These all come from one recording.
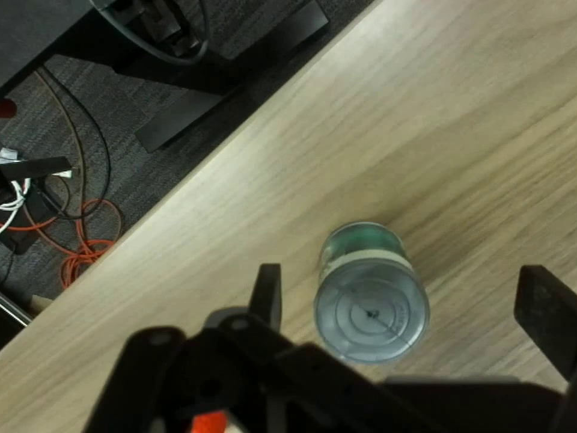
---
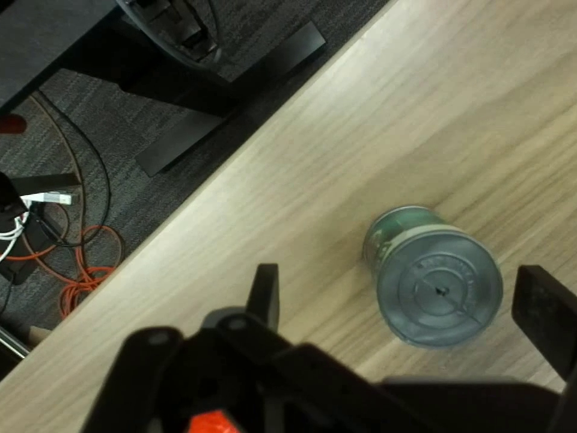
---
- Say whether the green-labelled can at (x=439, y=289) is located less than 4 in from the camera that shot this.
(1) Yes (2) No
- 2
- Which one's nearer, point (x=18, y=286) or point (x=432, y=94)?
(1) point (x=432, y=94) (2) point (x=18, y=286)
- 1
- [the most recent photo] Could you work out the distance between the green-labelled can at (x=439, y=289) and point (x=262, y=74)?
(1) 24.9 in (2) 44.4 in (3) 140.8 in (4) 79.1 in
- 2
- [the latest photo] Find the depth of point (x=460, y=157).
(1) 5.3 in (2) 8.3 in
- 2
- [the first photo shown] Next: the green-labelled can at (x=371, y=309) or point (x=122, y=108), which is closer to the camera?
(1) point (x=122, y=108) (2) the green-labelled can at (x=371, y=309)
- 2
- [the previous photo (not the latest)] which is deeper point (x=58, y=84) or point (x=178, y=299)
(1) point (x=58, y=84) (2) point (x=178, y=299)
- 1
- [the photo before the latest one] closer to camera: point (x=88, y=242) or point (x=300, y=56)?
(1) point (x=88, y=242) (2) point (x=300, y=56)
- 2
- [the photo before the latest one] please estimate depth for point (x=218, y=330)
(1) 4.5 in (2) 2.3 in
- 1
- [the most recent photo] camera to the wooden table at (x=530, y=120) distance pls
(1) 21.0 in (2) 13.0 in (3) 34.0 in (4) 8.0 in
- 4
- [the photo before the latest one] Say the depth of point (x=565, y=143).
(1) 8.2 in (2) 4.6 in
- 1
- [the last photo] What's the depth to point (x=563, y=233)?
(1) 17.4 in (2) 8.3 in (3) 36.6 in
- 2
